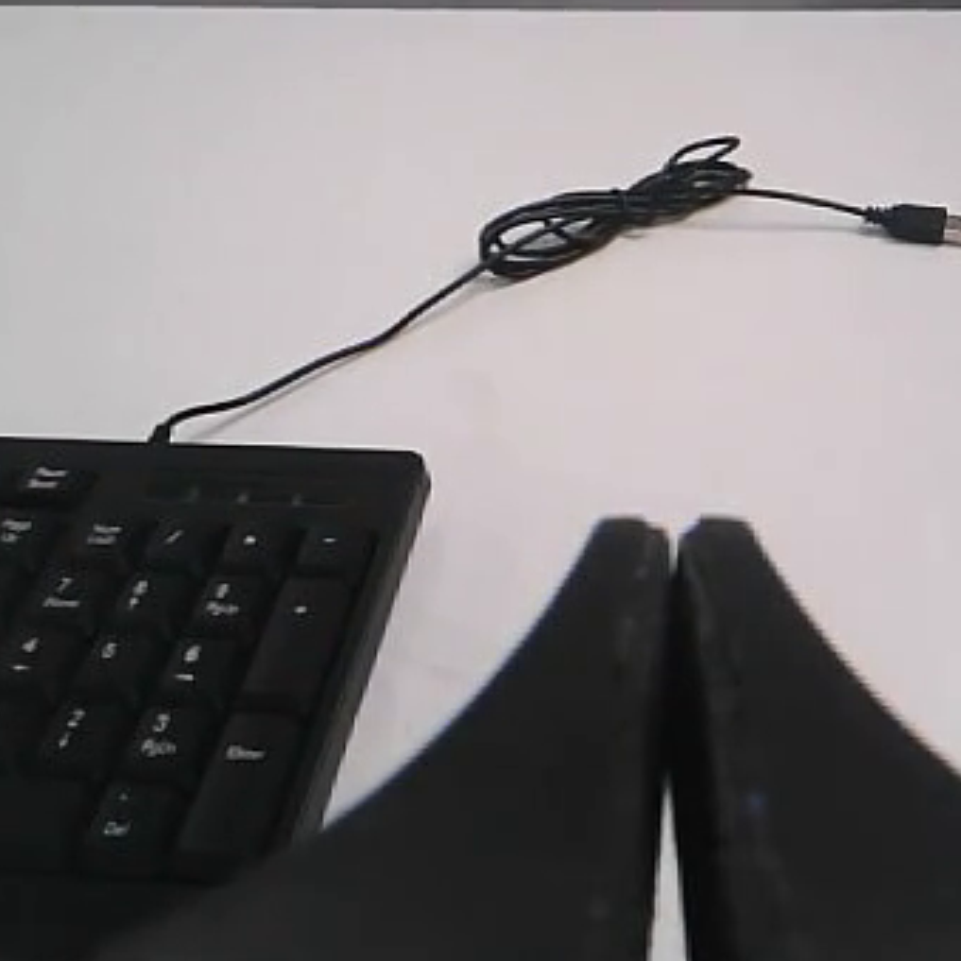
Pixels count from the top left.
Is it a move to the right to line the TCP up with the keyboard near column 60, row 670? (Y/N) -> N
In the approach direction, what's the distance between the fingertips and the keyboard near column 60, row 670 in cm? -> 16.7 cm along the approach axis.
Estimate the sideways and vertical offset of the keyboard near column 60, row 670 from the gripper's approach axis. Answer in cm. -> The gripper should go 13.2 cm left and 11.4 cm down.
